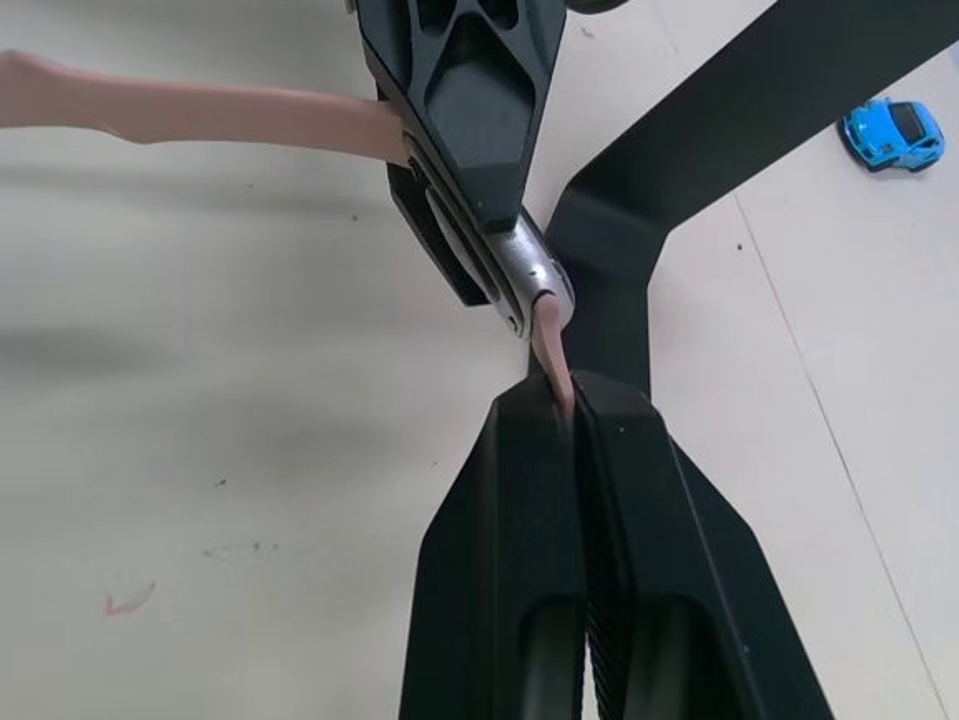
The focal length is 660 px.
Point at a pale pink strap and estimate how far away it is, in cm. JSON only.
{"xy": [14, 88], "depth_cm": 9.2}
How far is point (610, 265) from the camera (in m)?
0.259
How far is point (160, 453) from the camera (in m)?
0.170
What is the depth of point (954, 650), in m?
0.301
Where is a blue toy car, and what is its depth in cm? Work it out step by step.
Location: (885, 133)
Endpoints: (890, 167), (892, 103)
Apparent size = √((892 - 890)² + (167 - 103)²) = 64 px
True size ≈ 4.3 cm
Depth = focal length · true size / apparent size = 660 · 4.3 / 64 = 44.3 cm
